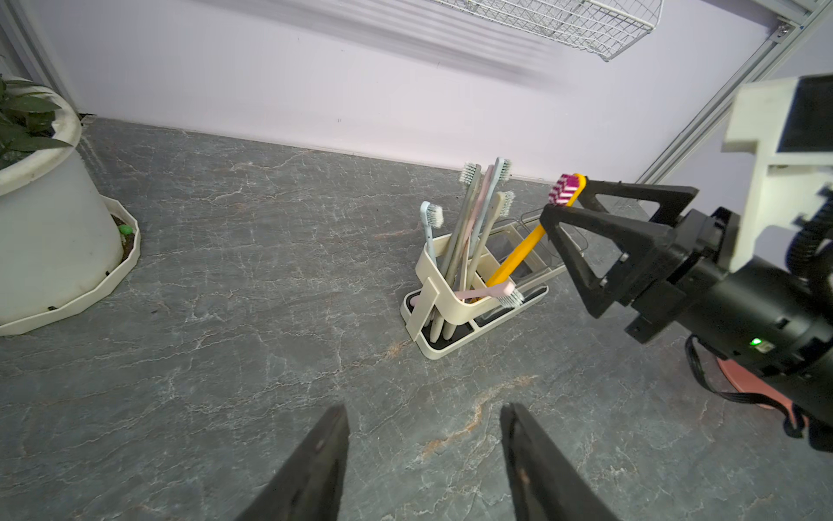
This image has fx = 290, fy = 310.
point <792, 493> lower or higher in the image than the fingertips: lower
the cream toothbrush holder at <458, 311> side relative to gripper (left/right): right
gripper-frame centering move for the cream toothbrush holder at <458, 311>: right 3.6 cm, down 7.9 cm
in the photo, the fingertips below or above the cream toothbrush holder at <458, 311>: below
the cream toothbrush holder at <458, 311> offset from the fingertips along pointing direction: 16.1 cm
